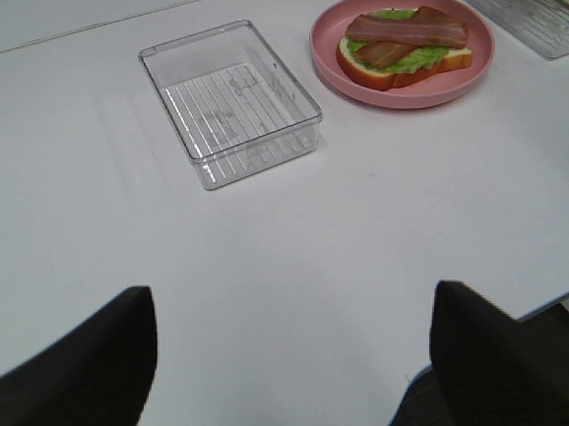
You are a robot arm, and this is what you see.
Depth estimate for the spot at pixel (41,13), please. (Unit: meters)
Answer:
0.675 meters
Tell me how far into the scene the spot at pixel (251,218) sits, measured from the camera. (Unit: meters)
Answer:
0.445 meters
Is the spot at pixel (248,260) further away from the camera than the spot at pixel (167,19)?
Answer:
no
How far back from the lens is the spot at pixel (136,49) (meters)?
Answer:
0.614 meters
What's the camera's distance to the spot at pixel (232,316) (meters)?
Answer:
0.387 meters
